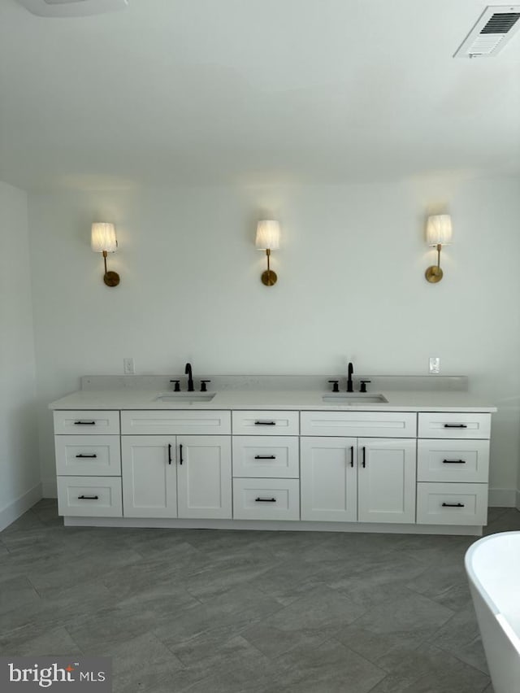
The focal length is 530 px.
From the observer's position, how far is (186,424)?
3.52 m

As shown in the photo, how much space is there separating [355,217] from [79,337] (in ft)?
7.49

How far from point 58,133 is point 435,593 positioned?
3072 millimetres

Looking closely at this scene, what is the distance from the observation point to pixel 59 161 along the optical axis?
126 inches

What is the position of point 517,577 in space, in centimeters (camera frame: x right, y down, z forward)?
(107, 96, 219)

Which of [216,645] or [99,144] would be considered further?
[99,144]

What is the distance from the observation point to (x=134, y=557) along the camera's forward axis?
322 centimetres

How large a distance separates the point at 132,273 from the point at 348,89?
2.35 metres

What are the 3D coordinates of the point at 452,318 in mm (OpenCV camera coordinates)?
(1407, -205, 3871)

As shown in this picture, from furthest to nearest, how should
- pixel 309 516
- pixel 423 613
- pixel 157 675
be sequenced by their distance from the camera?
pixel 309 516 → pixel 423 613 → pixel 157 675

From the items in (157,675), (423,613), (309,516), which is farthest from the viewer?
(309,516)

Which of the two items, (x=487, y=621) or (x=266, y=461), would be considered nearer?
(x=487, y=621)

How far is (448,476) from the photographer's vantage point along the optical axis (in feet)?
11.1

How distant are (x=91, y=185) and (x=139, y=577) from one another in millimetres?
2678

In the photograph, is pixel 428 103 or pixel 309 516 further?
pixel 309 516

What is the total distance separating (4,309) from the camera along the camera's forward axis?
3746mm

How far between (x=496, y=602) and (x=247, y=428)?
1780 mm

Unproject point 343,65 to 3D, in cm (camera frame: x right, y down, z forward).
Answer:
(30, -103, 193)

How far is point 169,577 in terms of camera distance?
299cm

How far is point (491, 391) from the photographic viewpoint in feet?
12.8

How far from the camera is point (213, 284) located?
157 inches

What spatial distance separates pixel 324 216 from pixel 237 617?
2.69 meters

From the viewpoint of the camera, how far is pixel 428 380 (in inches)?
153
